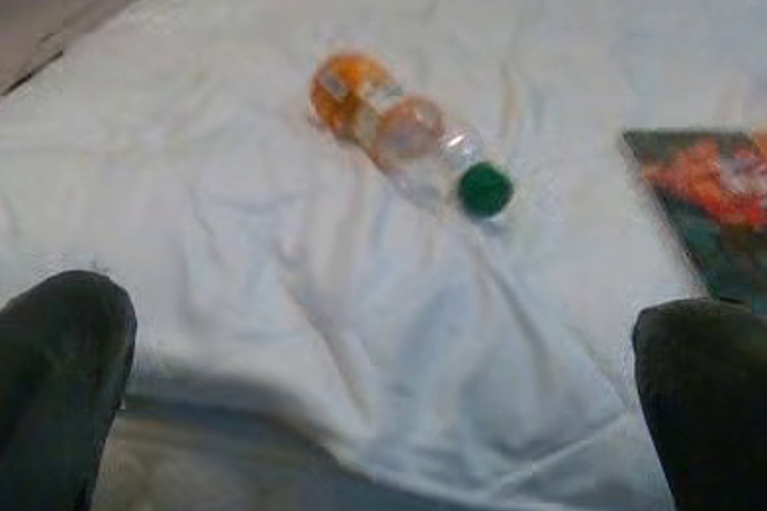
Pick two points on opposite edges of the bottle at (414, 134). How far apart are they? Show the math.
True size ≈ 5.9 cm
Opposite edges: (388, 173), (436, 104)
Size in the image = √((436 - 388)² + (173 - 104)²) = 84 px
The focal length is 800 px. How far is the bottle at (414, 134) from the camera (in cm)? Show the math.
Distance from the camera = focal length × true size / size in the image = 800 × 5.9 / 84 = 56.2 cm
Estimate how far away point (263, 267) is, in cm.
47.2
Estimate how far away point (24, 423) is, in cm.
6.8
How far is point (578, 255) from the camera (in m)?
0.48
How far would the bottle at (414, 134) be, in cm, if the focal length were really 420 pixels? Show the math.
Distance from the camera = focal length × true size / size in the image = 420 × 5.9 / 84 = 29.5 cm
